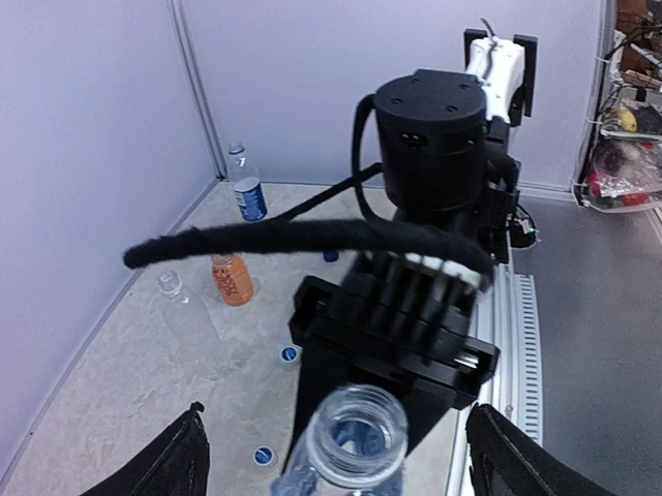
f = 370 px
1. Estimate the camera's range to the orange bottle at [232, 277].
Roughly 62.3 centimeters.
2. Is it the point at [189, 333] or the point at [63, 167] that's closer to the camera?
The point at [189, 333].
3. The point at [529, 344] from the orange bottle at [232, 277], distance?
Roughly 51.6 centimeters.
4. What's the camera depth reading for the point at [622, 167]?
Roughly 67.8 centimeters.
